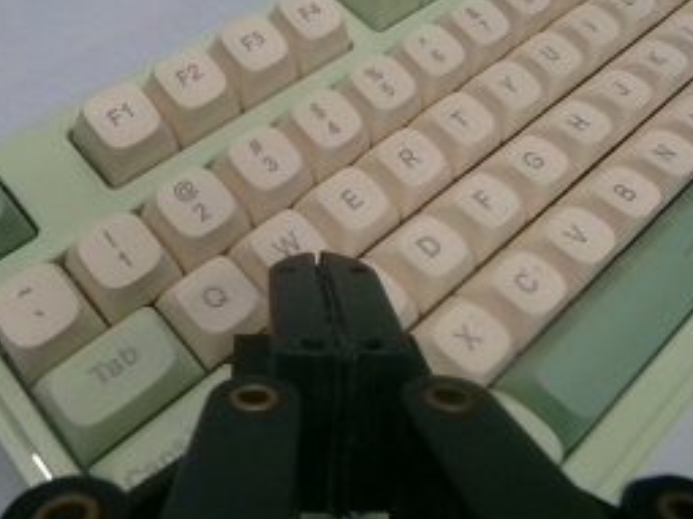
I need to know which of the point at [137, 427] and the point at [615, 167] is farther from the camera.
the point at [615, 167]
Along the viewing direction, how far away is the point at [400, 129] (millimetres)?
150 millimeters
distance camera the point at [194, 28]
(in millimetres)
197 millimeters
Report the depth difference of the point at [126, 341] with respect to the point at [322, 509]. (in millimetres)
26 millimeters
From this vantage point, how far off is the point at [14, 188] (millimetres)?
120 millimeters
